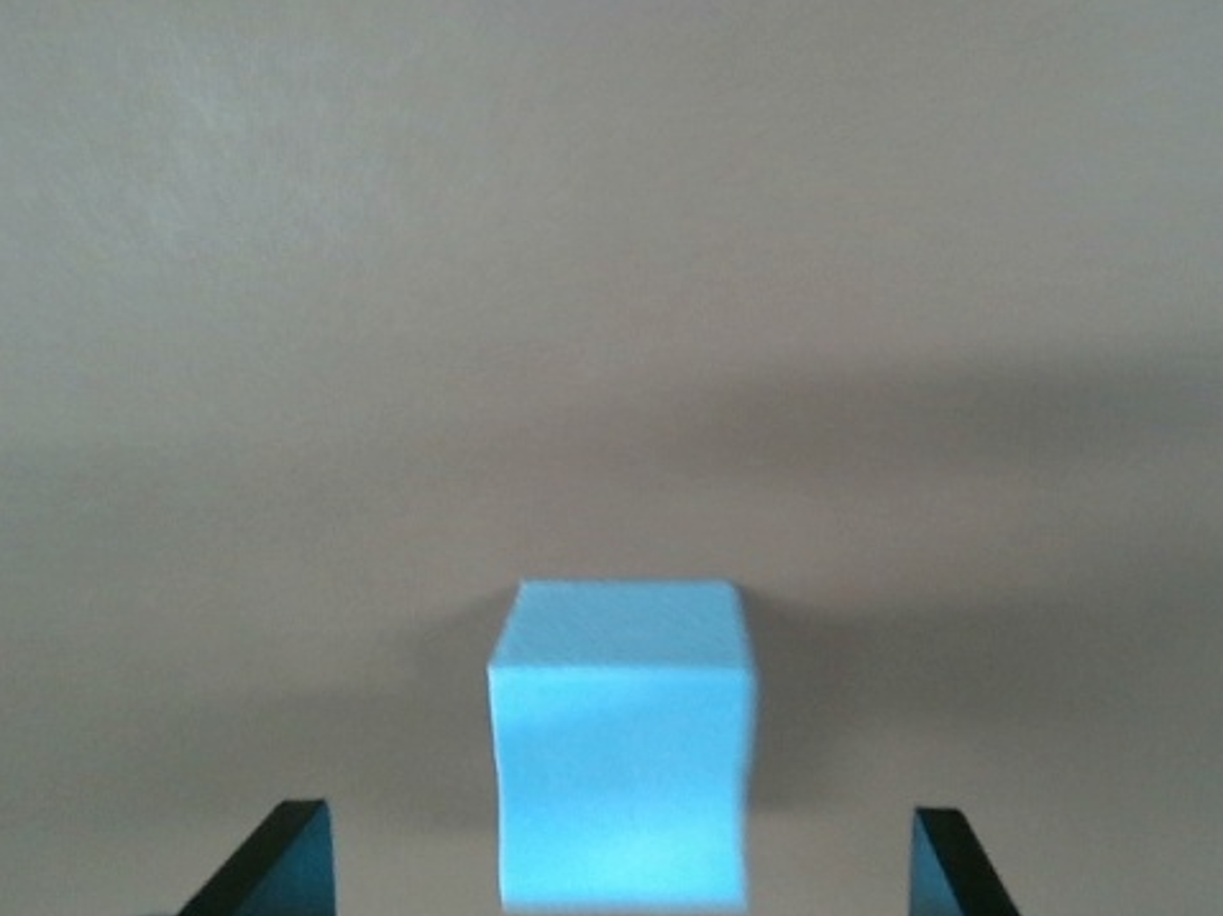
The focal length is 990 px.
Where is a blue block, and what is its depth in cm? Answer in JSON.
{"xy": [623, 743], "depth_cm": 21.9}
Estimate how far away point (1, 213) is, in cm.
25.3
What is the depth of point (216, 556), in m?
0.275
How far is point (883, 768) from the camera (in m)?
0.296
